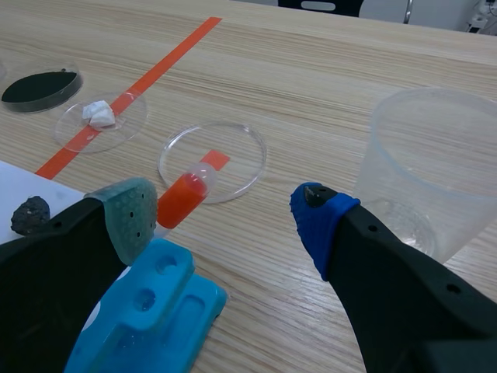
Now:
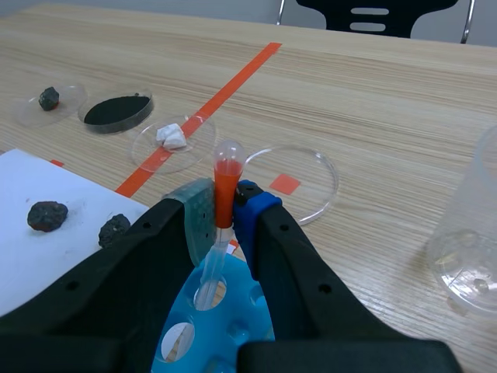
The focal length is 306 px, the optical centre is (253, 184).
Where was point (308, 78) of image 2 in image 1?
[246, 53]
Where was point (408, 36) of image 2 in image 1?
[357, 15]
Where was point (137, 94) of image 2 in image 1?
[63, 70]
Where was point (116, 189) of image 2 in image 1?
[37, 172]
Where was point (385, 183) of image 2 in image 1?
[312, 157]
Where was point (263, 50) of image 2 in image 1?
[202, 25]
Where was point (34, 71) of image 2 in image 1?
out of view
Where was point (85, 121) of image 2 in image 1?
[3, 99]
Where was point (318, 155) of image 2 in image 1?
[249, 131]
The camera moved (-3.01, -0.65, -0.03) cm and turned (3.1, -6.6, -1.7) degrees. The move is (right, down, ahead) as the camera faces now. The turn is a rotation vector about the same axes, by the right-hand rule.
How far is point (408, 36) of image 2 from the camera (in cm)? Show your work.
In image 1: (357, 15)
Lens distortion: small
Without the rotation = (357, 15) rotated by (-3.1, 6.6, 1.7) degrees = (399, 32)
Disparity in x = 399 - 408 = -9 px, too small to triangulate
Depth by eye ≈ 93.3 cm
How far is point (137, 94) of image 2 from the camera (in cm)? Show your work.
In image 1: (63, 70)
Lens distortion: small
Without the rotation = (63, 70) rotated by (-3.1, 6.6, 1.7) degrees = (114, 90)
Disparity in x = 114 - 137 = -23 px
Pixels from centre = 114 - 253 = -139 px
Depth = (focal length × move right - pixels from centre × move ahead) / disparity = (306 × (-3.01) - (-139) × (-0.03)) / (-23) = (-921.06 - 4.17) / (-23) = -925.23 / (-23) = 40.2 cm
